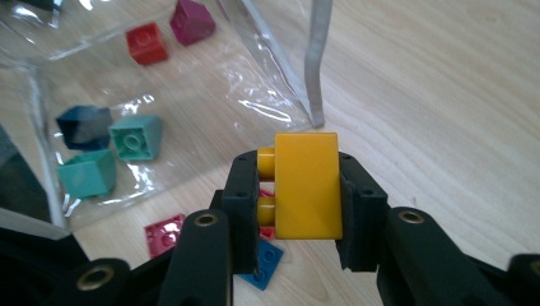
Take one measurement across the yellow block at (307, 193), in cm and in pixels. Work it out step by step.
Actual size ≈ 3.4 cm
Edges: (306, 134), (309, 239)
Size in the image = √((309 − 306)² + (239 − 134)²) = 105 px
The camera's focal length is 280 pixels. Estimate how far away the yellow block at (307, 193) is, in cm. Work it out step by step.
Depth = focal length × actual size / size in the image = 280 × 3.4 / 105 = 9.1 cm
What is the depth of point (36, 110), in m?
0.279
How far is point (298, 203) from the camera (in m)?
0.089
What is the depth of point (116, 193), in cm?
24.1
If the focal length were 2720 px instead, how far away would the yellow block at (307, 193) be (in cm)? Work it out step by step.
Depth = focal length × actual size / size in the image = 2720 × 3.4 / 105 = 88.1 cm
